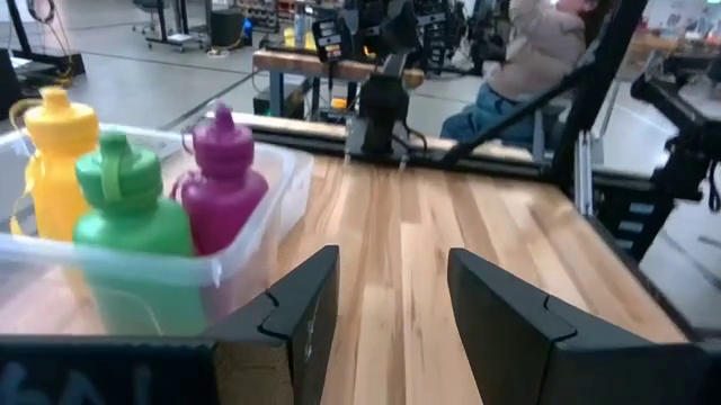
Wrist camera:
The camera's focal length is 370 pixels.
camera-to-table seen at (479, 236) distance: 53.3 cm.
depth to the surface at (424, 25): 47.1 cm.
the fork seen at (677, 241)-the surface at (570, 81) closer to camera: Fork not found.
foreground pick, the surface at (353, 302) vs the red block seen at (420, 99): Red block not visible.
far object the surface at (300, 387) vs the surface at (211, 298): The surface at (211, 298).
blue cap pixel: No blue cap in view.
